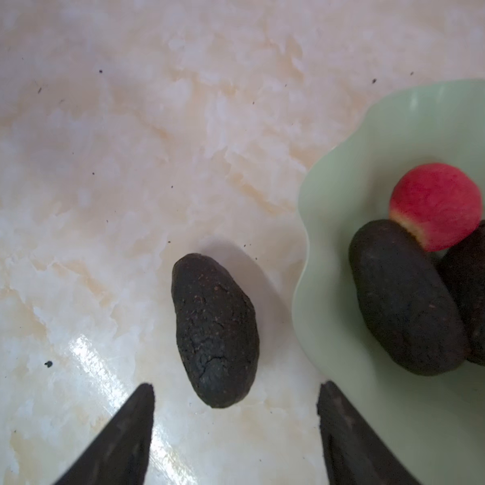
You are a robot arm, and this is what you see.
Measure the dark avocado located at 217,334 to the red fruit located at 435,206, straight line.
151 mm

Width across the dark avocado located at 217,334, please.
49 mm

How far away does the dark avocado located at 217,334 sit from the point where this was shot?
156 mm

